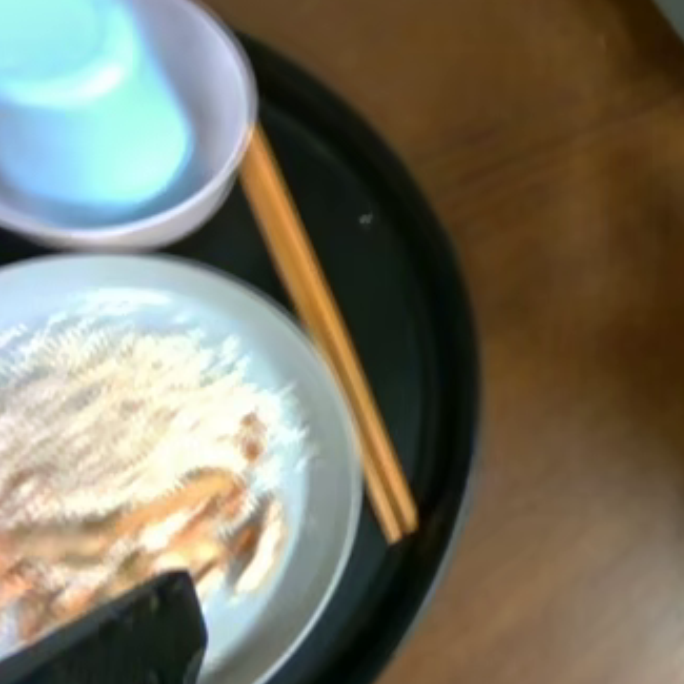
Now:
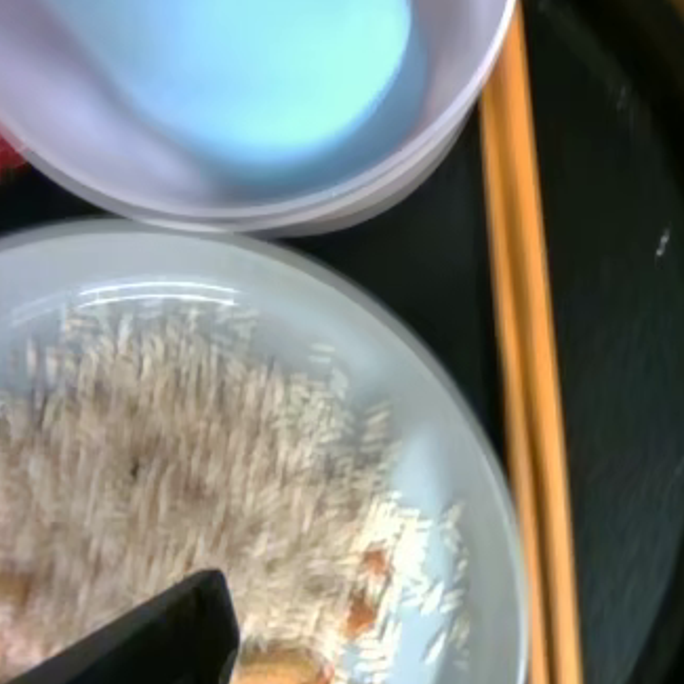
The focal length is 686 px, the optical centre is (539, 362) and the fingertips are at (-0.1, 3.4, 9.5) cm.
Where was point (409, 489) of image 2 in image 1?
[259, 379]
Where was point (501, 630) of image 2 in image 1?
[337, 440]
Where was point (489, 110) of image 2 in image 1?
[243, 169]
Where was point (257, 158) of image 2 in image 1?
[117, 203]
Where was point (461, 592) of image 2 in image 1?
[309, 425]
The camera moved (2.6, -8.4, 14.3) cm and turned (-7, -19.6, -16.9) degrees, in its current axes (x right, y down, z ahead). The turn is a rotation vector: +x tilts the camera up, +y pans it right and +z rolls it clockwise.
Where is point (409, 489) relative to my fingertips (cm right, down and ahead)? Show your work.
Match in image 1: (259, 379)
Lens distortion: small
Corrected for the turn = (259, 379) rotated by (7, 19.6, 16.9) degrees = (522, 253)
Parallax in y = 253 - 489 = -236 px
Pixels from centre = 253 - 362 = -109 px
Depth = (focal length * move down - pixels from centre * move ahead) / parallax = (686 * (-8.4) - (-109) * 14.3) / (-236) = (-5762.4 - (-1558.7)) / (-236) = -4203.7 / (-236) = 17.8 cm
Right of the camera = (x - centre x) * depth / focal length = (409 - 539) * 17.8 / 686 = -3.4 cm
Down from the camera = (y - centre y) * depth / focal length = (489 - 362) * 17.8 / 686 = 3.3 cm
From the fingertips = (right, down, depth) - fingertips = (-3.4, 3.3, 17.8) - (-0.1, 3.4, 9.5) = (-3.3, -0.1, 8.3) cm
Between the fingers? no
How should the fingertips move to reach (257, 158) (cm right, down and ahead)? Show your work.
Match in image 1: (117, 203)
Lens distortion: small
Corrected for the turn = (117, 203) rotated by (7, 19.6, 16.9) degrees = (448, 62)
Parallax in x = 448 - 257 = 191 px
Pixels from centre = 448 - 539 = -91 px
Depth = (focal length * move right - pixels from centre * move ahead) / parallax = (686 * 2.6 - (-91) * 14.3) / 191 = (1783.6 - (-1301.3)) / 191 = 3084.9 / 191 = 16.2 cm
Right of the camera = (x - centre x) * depth / focal length = (257 - 539) * 16.2 / 686 = -6.7 cm
Down from the camera = (y - centre y) * depth / focal length = (158 - 362) * 16.2 / 686 = -4.8 cm
From the fingertips = (right, down, depth) - fingertips = (-6.7, -4.8, 16.2) - (-0.1, 3.4, 9.5) = (-6.6, -8.2, 6.7) cm
Between the fingers? no
